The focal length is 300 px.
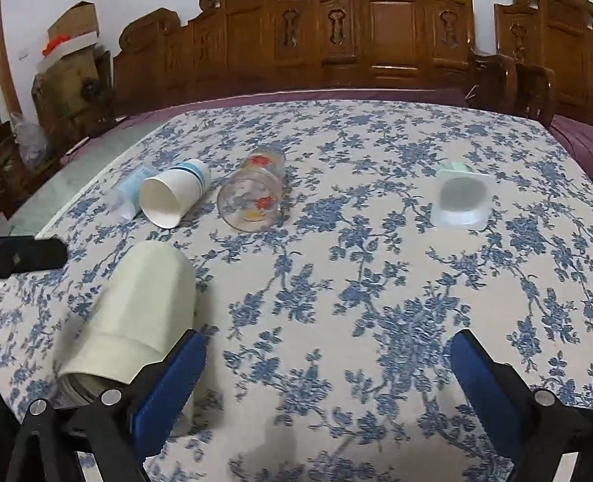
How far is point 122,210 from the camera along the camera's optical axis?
15.53 inches

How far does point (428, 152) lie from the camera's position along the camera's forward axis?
410 mm

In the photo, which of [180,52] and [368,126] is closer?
[368,126]

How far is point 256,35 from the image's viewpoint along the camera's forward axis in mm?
1209

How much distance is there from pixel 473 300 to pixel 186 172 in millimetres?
344

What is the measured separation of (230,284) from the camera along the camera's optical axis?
0.27m

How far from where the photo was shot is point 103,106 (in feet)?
5.20

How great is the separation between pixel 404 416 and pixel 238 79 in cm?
154.4

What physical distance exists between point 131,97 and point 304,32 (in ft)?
3.95

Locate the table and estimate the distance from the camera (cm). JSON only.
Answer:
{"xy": [378, 291], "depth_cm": 23.9}

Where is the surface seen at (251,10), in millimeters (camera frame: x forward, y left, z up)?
(1150, 253, 1120)

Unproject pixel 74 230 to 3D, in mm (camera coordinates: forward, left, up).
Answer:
(410, 378, 20)

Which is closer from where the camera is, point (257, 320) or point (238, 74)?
point (257, 320)

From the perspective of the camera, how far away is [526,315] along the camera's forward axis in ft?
0.62

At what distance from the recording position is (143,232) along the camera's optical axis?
1.185ft

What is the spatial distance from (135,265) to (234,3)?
1542 mm

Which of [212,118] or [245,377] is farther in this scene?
[212,118]

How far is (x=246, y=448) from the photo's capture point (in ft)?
0.52
